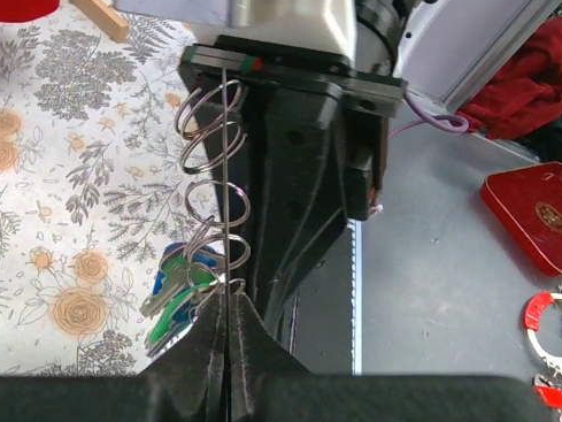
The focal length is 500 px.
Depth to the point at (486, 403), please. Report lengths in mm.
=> 33 mm.
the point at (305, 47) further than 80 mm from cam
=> Yes.
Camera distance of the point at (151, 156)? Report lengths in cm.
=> 49.7 cm.
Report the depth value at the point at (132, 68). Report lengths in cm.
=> 57.3 cm.
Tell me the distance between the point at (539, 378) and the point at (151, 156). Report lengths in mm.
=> 467 mm.
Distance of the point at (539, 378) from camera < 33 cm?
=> No.
